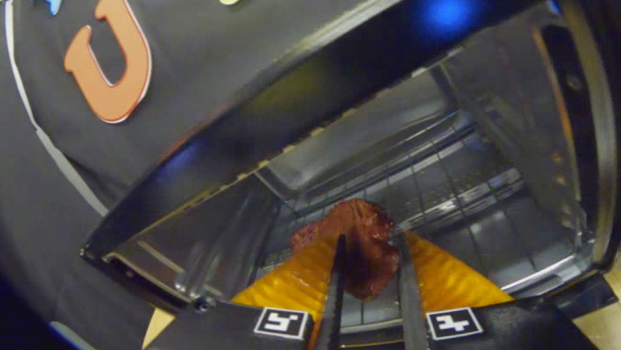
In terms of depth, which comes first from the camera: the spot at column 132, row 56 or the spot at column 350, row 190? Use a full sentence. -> In this photo, of the spot at column 132, row 56 and the spot at column 350, row 190, the one closer to the camera is the spot at column 350, row 190.
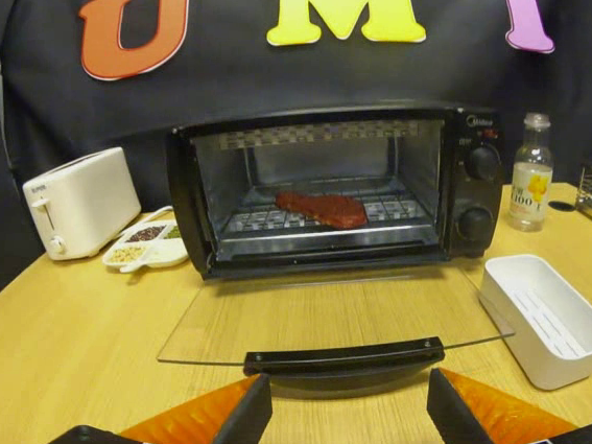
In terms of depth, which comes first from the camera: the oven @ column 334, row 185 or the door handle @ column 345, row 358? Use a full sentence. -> In this photo, of the oven @ column 334, row 185 and the door handle @ column 345, row 358, the one closer to the camera is the door handle.
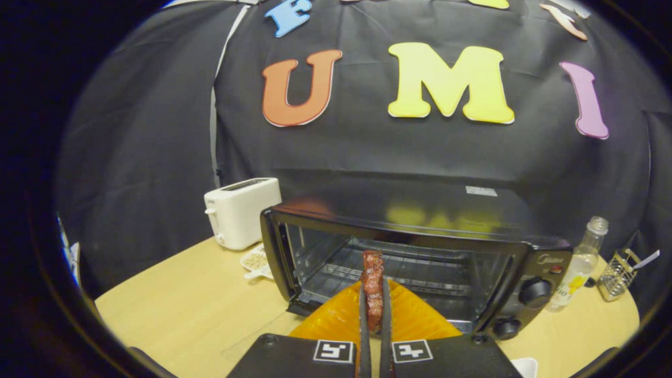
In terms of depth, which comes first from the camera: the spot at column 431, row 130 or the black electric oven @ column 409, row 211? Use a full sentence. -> In this photo, of the spot at column 431, row 130 and the black electric oven @ column 409, row 211, the one closer to the camera is the black electric oven @ column 409, row 211.
